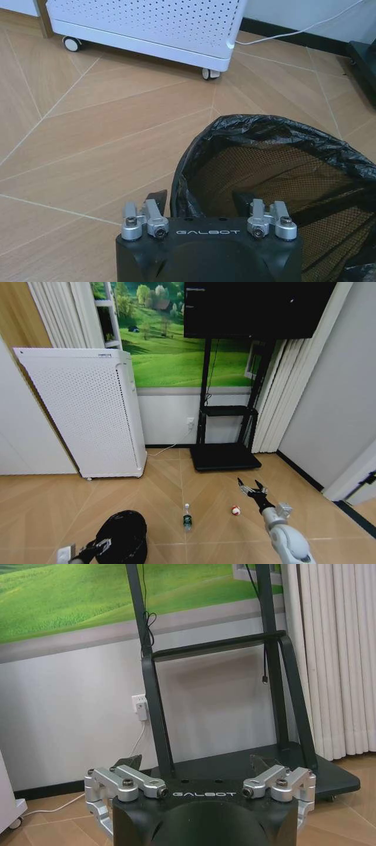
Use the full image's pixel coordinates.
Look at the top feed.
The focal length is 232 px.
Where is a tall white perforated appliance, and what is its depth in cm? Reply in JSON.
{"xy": [153, 23], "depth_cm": 65.2}
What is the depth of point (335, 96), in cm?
86.0
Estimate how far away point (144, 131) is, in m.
0.587
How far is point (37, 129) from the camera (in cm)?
53.7
